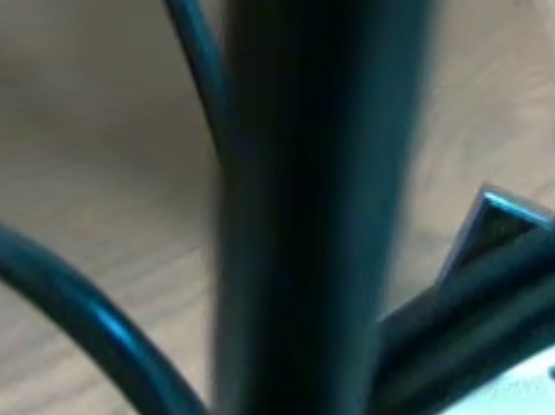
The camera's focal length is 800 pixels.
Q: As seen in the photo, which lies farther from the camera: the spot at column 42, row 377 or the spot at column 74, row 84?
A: the spot at column 74, row 84
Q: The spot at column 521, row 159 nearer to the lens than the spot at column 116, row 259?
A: no
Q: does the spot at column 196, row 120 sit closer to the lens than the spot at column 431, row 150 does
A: yes
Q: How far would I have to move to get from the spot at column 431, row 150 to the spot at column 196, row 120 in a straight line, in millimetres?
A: 214 mm
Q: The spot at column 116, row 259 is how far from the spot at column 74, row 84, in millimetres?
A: 77 mm
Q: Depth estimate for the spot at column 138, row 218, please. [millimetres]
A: 341 mm
